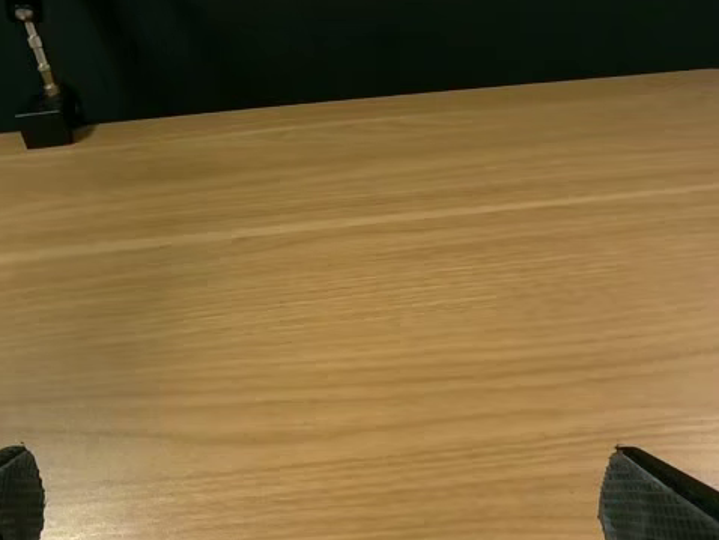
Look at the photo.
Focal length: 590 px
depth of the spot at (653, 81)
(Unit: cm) Approx. 60.7 cm.
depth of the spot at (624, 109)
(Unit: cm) Approx. 55.4 cm.
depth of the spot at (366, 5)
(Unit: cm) Approx. 64.2 cm.
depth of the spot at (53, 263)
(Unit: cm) Approx. 38.9 cm.
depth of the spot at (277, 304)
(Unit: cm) Approx. 34.8 cm.
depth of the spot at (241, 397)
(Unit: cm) Approx. 29.1 cm.
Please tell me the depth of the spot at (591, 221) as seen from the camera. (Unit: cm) Approx. 40.7 cm.
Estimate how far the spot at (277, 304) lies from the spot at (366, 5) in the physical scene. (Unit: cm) Approx. 43.3 cm.
